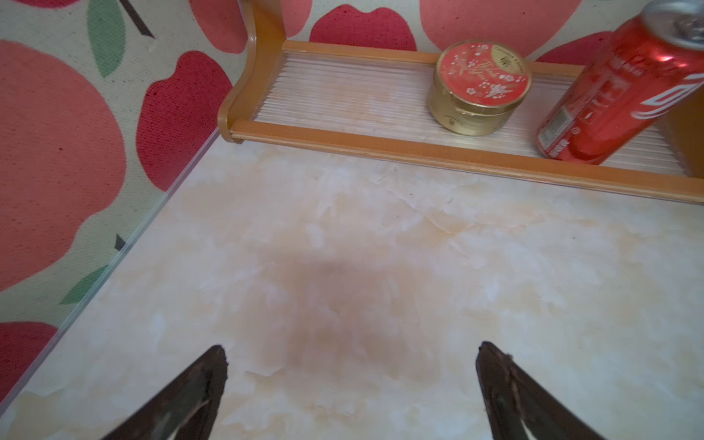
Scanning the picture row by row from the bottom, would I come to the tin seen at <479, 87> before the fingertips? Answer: No.
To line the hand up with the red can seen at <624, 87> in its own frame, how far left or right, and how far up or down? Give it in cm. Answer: The gripper should go 20.1 cm right and 8.5 cm up.
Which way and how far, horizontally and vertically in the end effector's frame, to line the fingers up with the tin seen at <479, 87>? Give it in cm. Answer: The in-plane displacement from the gripper axis to the tin seen at <479, 87> amounts to 13.5 cm right and 8.4 cm up.
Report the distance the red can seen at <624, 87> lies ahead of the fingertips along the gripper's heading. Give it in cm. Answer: 13.6 cm along the approach axis.
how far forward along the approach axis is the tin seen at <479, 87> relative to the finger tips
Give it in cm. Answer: 21.6 cm along the approach axis.
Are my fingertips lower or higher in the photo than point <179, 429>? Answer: The fingertips are higher in the photo.
